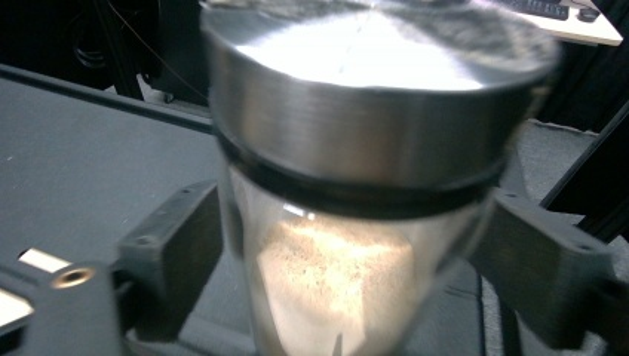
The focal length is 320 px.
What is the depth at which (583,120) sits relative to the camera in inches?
81.32

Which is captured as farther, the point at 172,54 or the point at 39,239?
the point at 172,54

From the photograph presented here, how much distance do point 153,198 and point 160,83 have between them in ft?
4.297

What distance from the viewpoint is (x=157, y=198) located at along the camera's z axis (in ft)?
1.865

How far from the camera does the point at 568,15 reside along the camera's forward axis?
1284mm

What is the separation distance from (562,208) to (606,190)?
0.461 ft

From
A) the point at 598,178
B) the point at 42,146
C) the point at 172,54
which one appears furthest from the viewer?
the point at 172,54

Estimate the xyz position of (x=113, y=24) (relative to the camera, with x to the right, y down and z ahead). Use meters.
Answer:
(-0.828, -0.633, 1.321)

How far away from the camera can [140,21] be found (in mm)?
1454

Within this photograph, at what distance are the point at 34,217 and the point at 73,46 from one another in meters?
1.188

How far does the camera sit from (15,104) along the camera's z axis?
755 millimetres

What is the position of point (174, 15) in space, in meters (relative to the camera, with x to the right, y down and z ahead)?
(-0.611, -0.710, 1.402)

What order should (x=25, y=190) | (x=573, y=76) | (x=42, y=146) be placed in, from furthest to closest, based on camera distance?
1. (x=573, y=76)
2. (x=42, y=146)
3. (x=25, y=190)

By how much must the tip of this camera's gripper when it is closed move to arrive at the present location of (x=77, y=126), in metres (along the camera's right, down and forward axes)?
(-0.529, -0.119, 0.593)

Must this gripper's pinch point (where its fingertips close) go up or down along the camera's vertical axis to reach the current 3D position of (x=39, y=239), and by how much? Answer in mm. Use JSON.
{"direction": "down", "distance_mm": 88}

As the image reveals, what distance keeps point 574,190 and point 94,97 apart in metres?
1.548

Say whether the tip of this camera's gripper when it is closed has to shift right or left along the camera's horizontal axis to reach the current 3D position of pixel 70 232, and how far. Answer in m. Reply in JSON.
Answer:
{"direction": "left", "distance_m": 0.393}

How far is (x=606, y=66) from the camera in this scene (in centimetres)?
184.9

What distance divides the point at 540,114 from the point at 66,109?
252.3 cm

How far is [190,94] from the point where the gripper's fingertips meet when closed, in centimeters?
172.2

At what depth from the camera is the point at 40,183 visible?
57.8 centimetres

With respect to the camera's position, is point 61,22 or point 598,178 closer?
point 598,178

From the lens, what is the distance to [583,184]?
1141 mm

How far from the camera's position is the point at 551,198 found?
48.37 inches

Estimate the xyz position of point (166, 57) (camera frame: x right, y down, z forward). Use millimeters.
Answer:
(-708, -581, 1545)

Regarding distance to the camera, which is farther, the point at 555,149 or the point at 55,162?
the point at 555,149

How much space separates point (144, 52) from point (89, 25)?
232 millimetres
